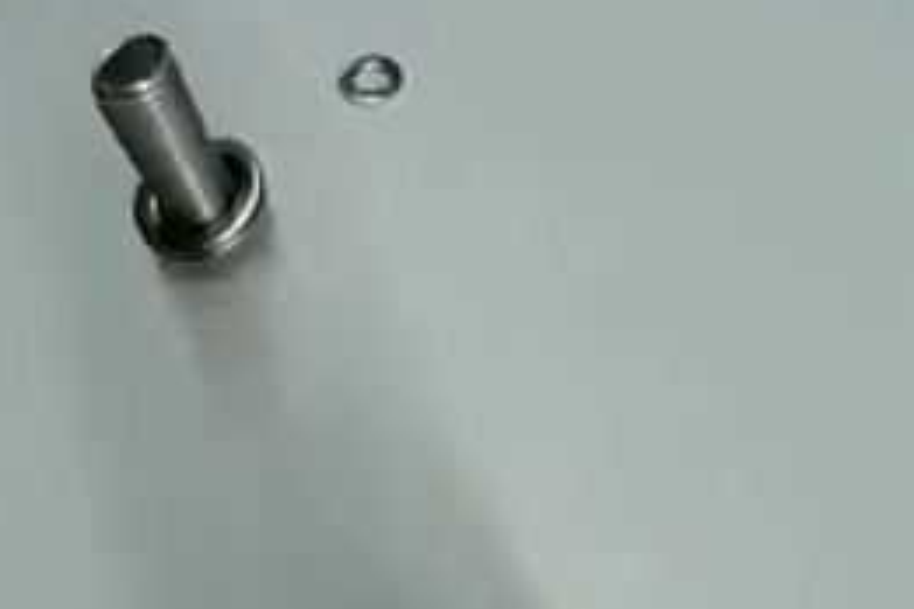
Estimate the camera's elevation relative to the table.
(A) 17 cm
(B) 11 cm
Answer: A
